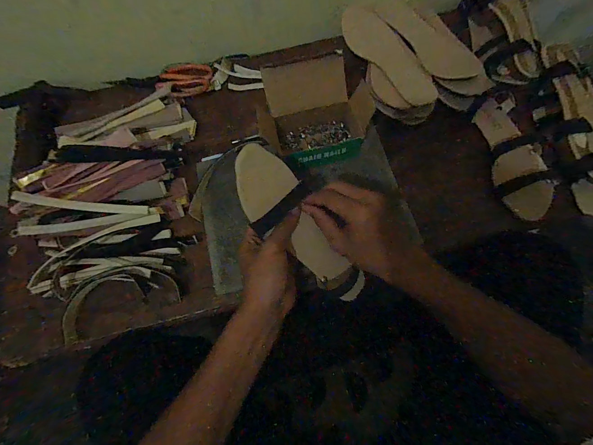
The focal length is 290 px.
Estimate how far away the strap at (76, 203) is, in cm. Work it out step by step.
Endpoints: (10, 196), (157, 213)
Real size ≈ 21.0 cm
Apparent size = √((157 − 10)² + (213 − 196)²) = 148 px
Depth = focal length × real size / apparent size = 290 × 21.0 / 148 = 41.1 cm
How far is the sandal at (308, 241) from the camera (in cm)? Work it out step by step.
Endpoints: (243, 146), (349, 301)
Real size ≈ 24.1 cm
Apparent size = √((349 − 243)² + (301 − 146)²) = 188 px
Depth = focal length × real size / apparent size = 290 × 24.1 / 188 = 37.2 cm
